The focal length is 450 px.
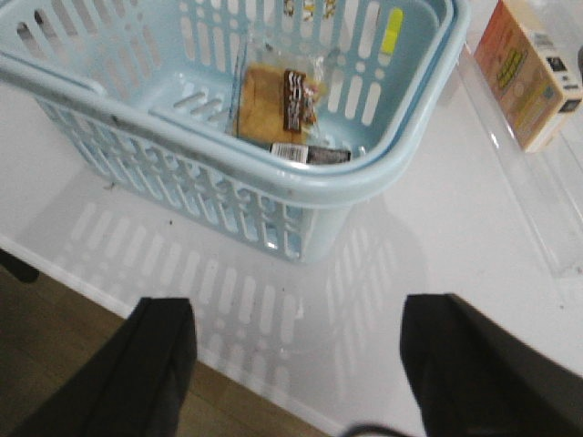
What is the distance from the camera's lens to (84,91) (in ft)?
0.849

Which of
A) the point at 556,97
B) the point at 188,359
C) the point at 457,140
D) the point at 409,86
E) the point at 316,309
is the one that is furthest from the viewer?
the point at 457,140

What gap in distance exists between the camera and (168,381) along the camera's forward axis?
89 millimetres

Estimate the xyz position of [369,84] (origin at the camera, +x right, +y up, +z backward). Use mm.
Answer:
(75, 115, -418)

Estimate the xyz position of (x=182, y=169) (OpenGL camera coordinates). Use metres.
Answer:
(-0.076, 0.027, -0.322)

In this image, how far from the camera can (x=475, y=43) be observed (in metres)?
0.562

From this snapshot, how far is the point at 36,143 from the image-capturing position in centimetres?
47.3

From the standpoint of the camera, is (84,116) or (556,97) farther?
(556,97)

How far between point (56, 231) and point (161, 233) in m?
0.097

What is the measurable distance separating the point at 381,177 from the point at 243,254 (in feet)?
0.673

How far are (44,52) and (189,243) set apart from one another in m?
0.195

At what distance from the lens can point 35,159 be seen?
46.1 cm

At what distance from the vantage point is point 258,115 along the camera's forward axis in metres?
0.436

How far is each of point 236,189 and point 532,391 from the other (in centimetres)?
25.5

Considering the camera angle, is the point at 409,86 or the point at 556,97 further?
the point at 556,97

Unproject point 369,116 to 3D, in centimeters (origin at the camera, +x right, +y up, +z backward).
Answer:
(8.1, 9.2, -45.2)

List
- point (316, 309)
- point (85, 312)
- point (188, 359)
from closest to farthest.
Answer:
1. point (188, 359)
2. point (316, 309)
3. point (85, 312)

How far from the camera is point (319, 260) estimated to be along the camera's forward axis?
403mm

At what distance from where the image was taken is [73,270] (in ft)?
1.313

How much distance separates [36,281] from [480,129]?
44.80 inches

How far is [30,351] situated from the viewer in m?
1.089

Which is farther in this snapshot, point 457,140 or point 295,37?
point 457,140

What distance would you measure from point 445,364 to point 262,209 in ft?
0.764
